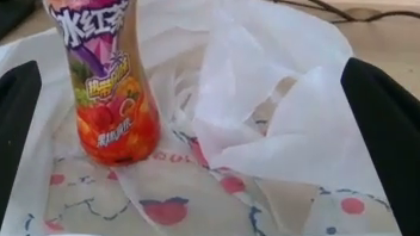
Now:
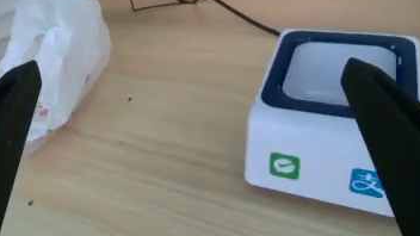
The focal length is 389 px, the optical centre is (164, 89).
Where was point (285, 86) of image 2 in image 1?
out of view
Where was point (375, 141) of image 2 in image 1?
on the gripper
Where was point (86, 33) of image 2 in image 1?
hidden
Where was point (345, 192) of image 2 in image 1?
out of view
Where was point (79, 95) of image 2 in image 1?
hidden
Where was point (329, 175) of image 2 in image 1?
out of view
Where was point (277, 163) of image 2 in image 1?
out of view
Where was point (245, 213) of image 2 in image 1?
out of view
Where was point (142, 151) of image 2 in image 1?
out of view
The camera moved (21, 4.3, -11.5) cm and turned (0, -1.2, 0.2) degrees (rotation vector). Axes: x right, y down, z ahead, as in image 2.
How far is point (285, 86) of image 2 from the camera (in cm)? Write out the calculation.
In image 1: out of view, so can't triangulate
Depth: about 24.8 cm
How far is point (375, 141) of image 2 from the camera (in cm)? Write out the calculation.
In image 1: it moves with the camera, so can't triangulate
Depth: about 10.0 cm
